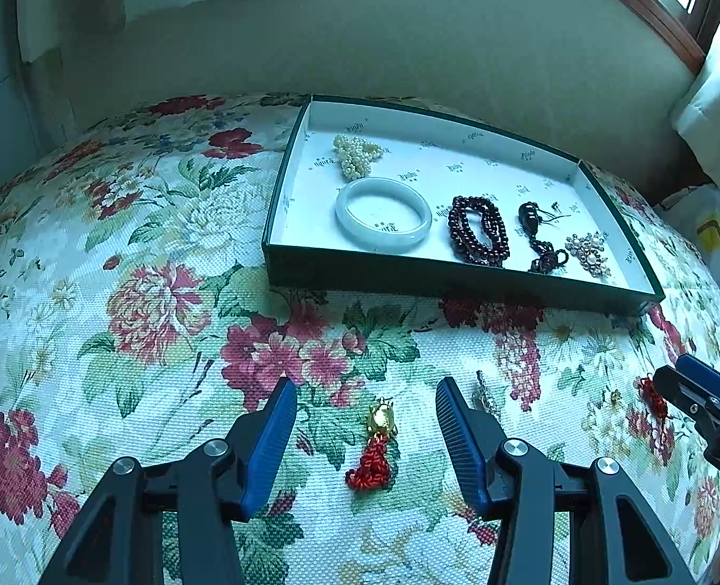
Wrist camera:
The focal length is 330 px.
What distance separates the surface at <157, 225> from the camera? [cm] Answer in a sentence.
Looking through the camera, the surface at <157, 225> is about 20.2 centimeters away.

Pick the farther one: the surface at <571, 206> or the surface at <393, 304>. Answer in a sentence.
Of the two, the surface at <571, 206> and the surface at <393, 304>, the farther is the surface at <571, 206>.

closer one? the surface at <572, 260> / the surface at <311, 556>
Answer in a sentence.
Of the surface at <572, 260> and the surface at <311, 556>, the lower depth value goes to the surface at <311, 556>.

